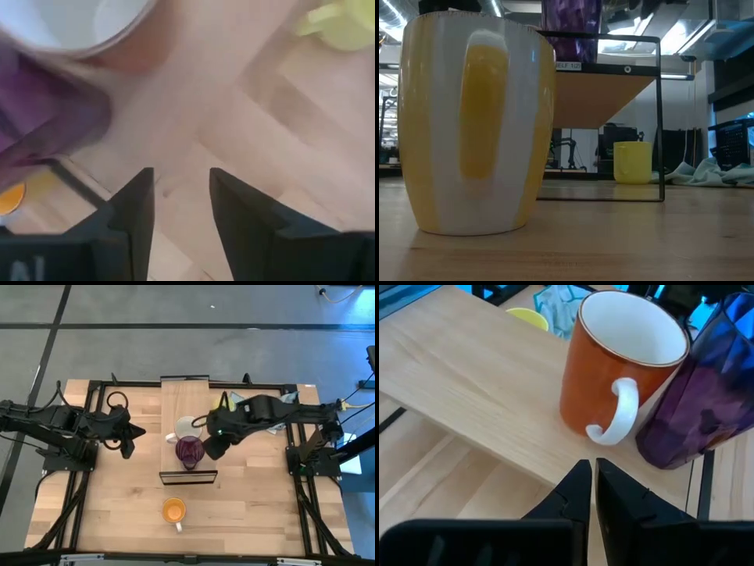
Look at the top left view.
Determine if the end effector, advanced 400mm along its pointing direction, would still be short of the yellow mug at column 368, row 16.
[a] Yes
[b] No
b
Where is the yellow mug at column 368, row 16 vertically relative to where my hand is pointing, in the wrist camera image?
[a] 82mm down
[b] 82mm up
b
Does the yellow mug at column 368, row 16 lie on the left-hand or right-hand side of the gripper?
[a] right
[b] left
a
